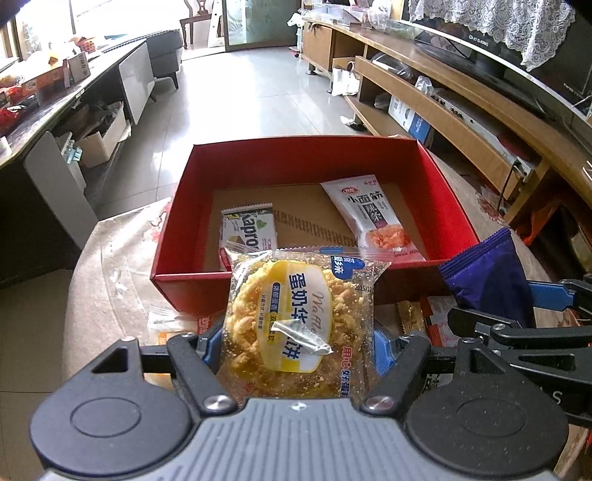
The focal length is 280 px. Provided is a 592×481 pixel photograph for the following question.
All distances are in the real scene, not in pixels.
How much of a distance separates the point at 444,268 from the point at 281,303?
0.309 ft

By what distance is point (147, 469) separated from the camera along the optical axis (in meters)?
0.034

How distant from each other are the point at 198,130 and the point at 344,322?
41.71 inches

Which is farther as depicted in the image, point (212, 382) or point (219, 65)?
point (219, 65)

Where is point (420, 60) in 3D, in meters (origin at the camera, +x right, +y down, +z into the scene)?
(0.291, -0.469, 0.484)

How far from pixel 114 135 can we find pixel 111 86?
0.678 ft

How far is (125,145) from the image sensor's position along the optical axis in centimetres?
90.1

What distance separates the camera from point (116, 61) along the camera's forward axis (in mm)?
575

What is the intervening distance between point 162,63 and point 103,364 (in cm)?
164.6

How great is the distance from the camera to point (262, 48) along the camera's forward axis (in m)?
1.887

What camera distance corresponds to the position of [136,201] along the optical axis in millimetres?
703

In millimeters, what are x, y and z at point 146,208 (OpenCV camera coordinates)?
(-193, -61, 309)

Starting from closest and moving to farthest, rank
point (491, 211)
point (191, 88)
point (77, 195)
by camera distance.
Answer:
point (491, 211)
point (77, 195)
point (191, 88)

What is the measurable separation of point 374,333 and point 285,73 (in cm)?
173.7

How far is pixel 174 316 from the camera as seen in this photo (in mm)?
233

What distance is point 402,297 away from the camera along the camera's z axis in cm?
23.6

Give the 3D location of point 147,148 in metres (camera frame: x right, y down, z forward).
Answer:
(-0.576, -0.413, 0.877)

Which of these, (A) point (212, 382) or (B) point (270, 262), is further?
(B) point (270, 262)

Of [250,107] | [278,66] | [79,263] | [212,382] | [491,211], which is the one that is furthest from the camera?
[278,66]

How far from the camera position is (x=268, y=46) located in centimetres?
195.4

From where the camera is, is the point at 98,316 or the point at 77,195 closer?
the point at 98,316

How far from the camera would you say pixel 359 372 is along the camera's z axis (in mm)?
117

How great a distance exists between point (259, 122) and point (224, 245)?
2.916 ft
